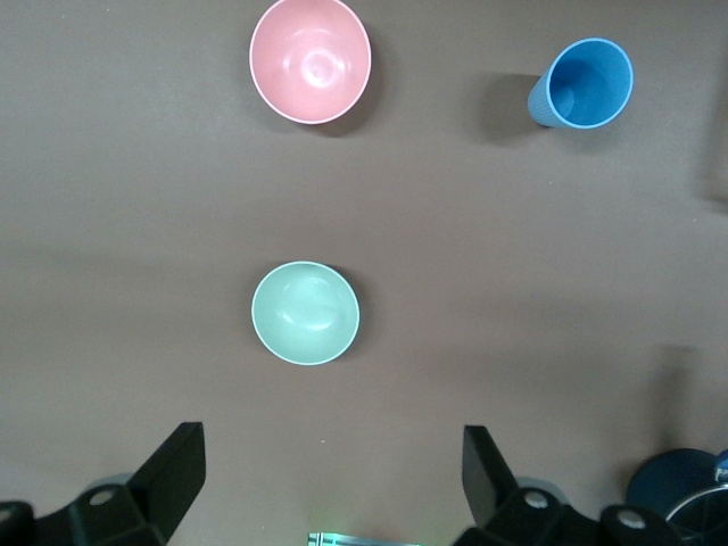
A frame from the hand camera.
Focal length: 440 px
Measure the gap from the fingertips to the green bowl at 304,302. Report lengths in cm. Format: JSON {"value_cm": 43.6}
